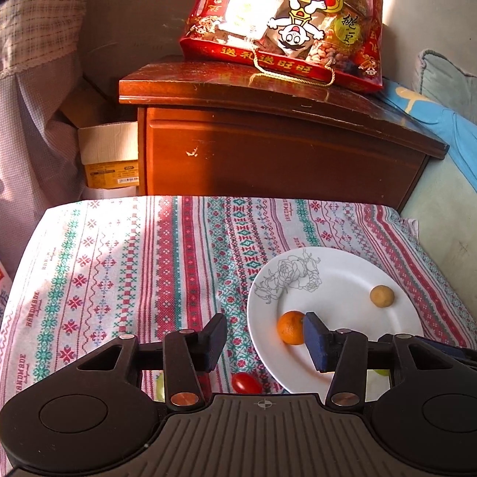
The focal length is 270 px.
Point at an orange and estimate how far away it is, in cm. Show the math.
Position in the image: (290, 321)
Edge pixels: (290, 311), (290, 344)
Size in the image = 344 − 311 = 33 px
Real size ≈ 3.0 cm
Depth = focal length × real size ÷ size in the image = 270 × 3.0 ÷ 33 = 24.5 cm
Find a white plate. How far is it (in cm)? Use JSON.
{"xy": [327, 282], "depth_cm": 31.1}
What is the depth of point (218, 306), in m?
0.261
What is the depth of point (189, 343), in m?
0.098
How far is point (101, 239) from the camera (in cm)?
28.3
